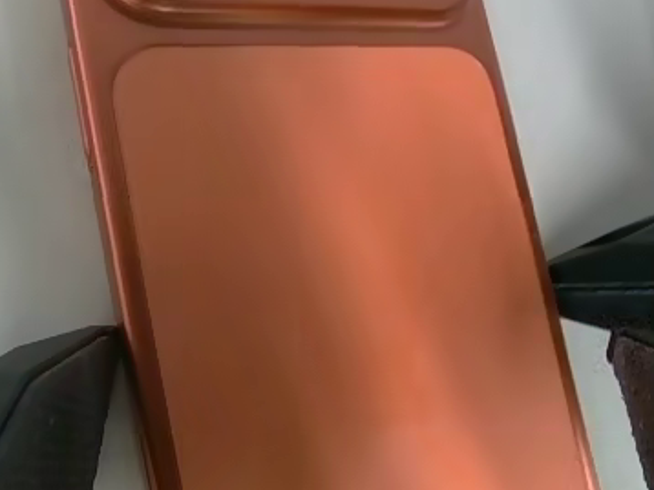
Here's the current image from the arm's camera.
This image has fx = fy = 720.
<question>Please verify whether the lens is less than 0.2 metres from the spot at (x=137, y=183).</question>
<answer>Yes.</answer>
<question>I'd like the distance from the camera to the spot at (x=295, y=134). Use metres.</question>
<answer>0.102 metres.</answer>
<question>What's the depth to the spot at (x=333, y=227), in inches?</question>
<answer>4.0 inches.</answer>
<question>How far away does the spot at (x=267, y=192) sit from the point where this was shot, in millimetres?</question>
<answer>98 millimetres.</answer>
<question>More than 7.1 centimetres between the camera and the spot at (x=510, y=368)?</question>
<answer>Yes.</answer>
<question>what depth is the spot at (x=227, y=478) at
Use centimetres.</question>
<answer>8.8 centimetres.</answer>
